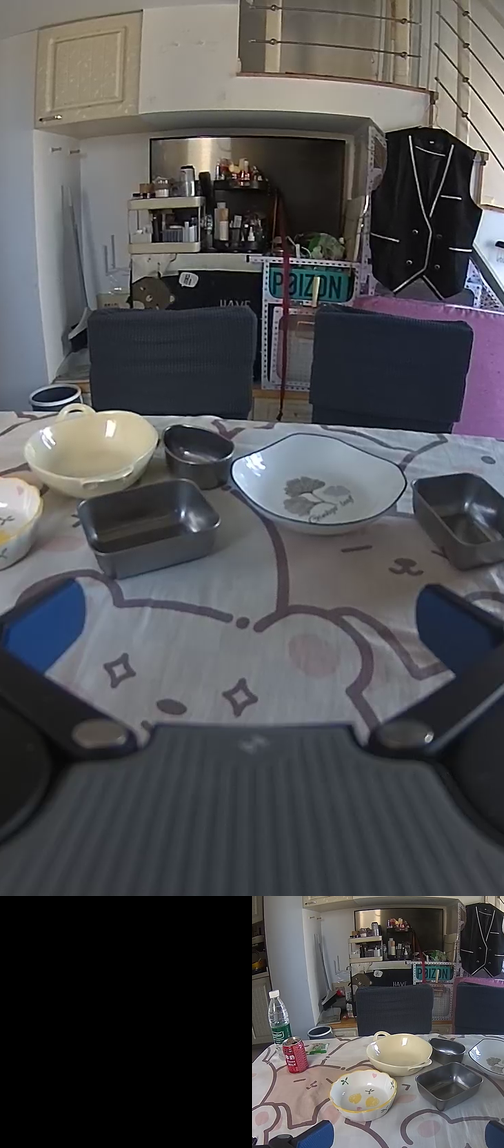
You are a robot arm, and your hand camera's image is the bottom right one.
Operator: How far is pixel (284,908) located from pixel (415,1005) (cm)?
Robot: Around 174.6 cm, point to point.
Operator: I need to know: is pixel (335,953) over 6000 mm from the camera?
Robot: Nope.
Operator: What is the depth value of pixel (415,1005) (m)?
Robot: Estimated at 1.147 m.
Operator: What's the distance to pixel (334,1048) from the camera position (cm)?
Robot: The camera is 76.7 cm from pixel (334,1048).
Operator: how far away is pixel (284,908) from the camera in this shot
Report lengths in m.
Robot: The camera is 1.947 m from pixel (284,908).
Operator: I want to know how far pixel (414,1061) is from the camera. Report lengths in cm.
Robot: I'd estimate 63.2 cm.
